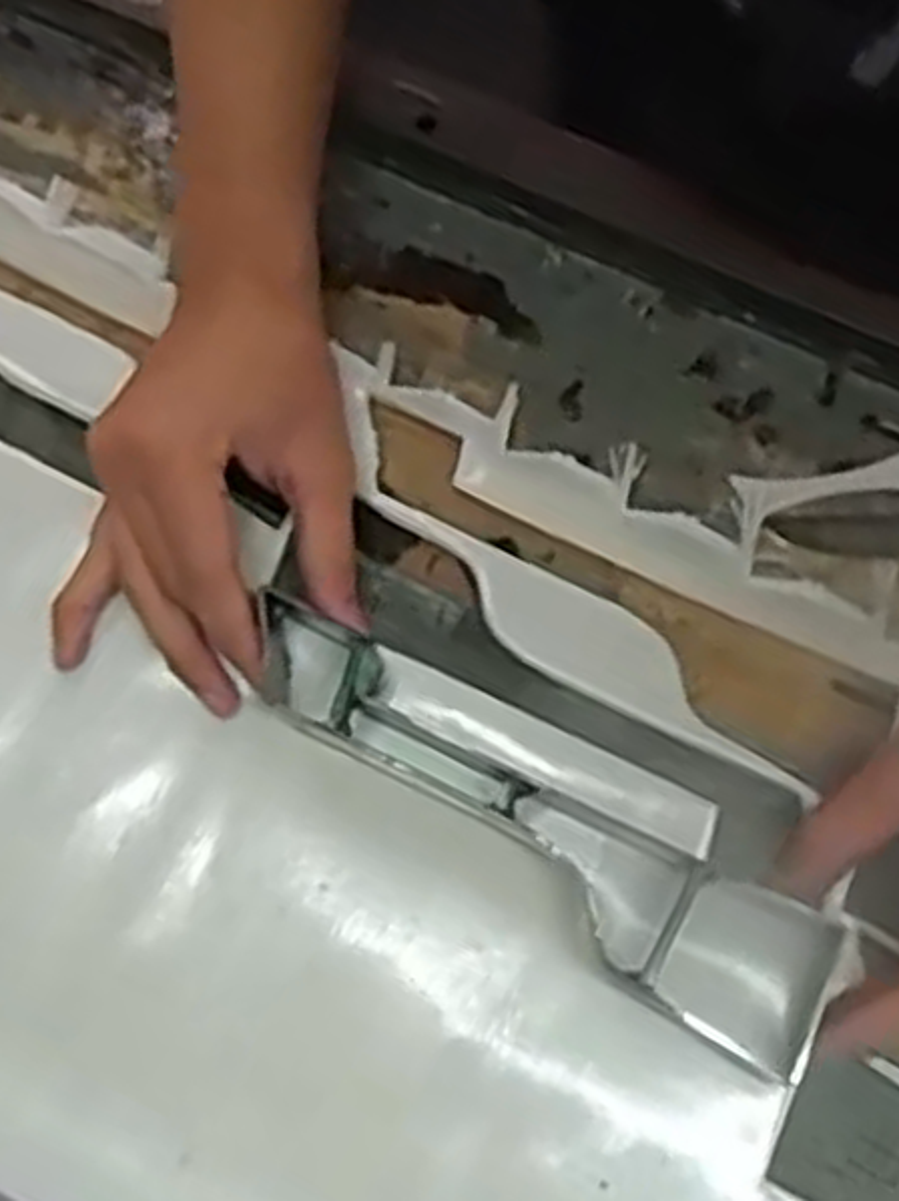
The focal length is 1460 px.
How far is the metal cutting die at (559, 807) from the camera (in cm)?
47.3
